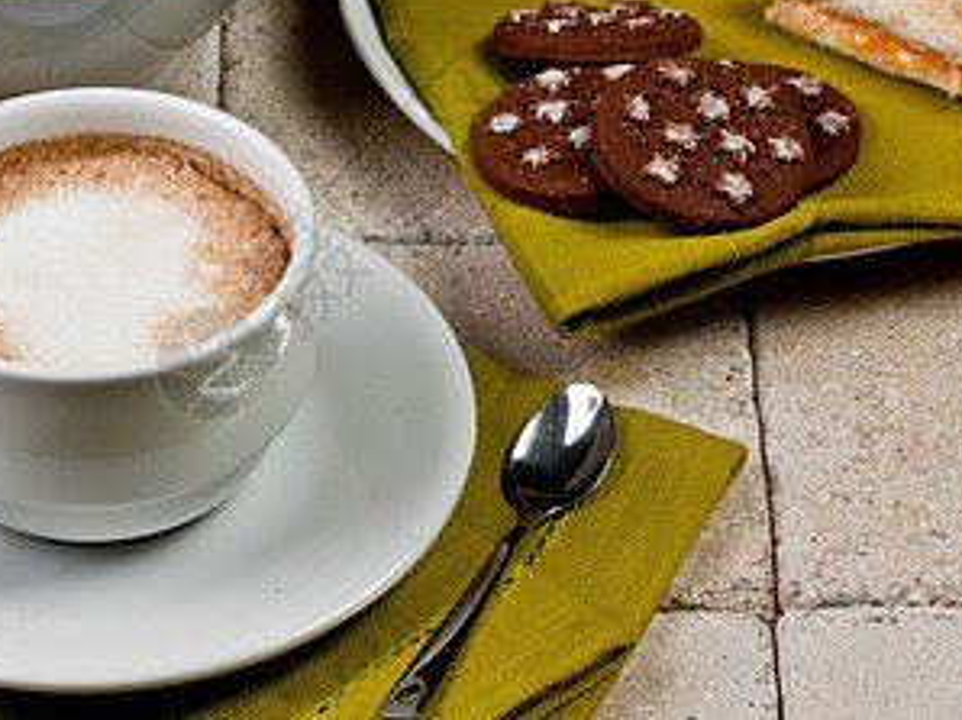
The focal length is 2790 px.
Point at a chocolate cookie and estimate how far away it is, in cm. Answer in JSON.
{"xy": [702, 143], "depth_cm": 74.0}
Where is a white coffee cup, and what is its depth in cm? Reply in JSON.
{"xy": [66, 411], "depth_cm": 58.4}
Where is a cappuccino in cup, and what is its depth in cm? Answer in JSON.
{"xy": [79, 314], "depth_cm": 60.5}
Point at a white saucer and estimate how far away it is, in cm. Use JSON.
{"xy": [137, 589], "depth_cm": 61.3}
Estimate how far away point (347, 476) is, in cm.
63.7
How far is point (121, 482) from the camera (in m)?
0.600
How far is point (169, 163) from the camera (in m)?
0.648
